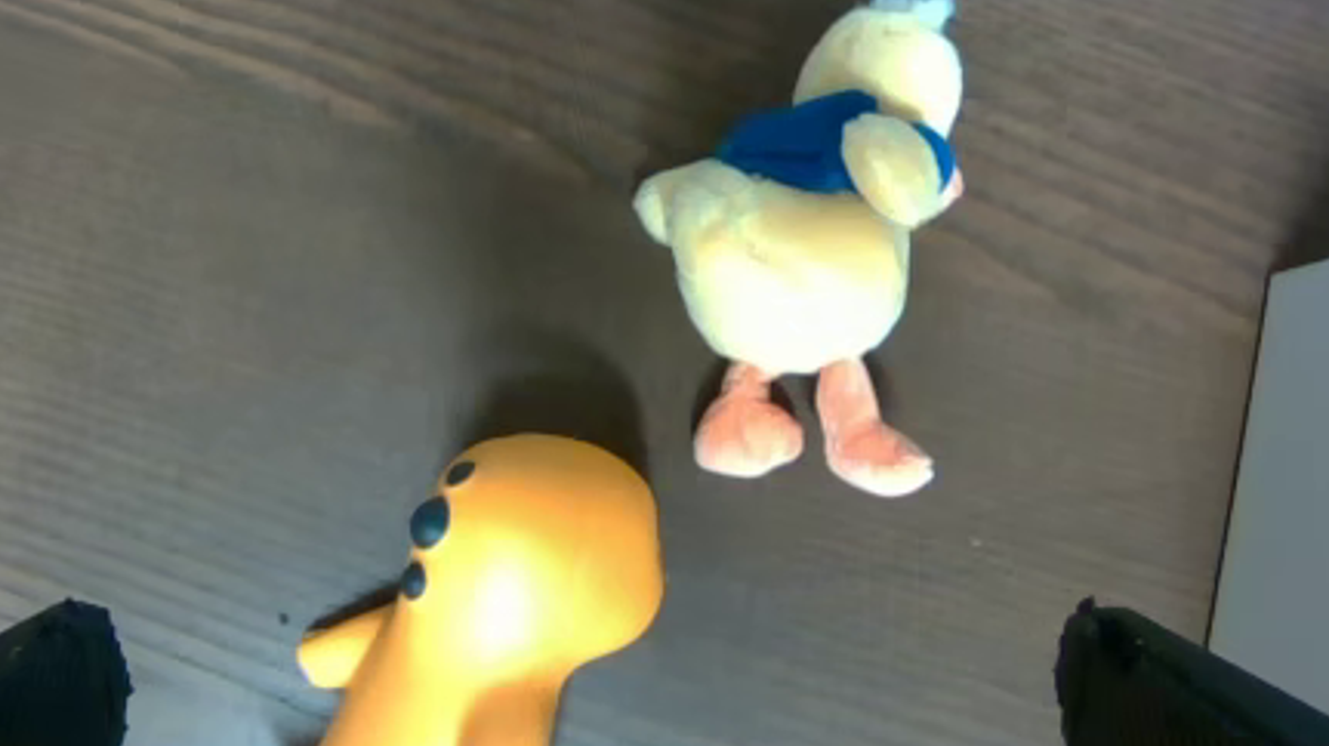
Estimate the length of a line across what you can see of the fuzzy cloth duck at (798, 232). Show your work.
Physical size ≈ 8.1 cm
Edge pixels: (640, 216), (907, 244)
Size in pixels = √((907 − 640)² + (244 − 216)²) = 268 px
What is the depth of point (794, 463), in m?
0.32
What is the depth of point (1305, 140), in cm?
35.1
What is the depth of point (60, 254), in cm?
31.1
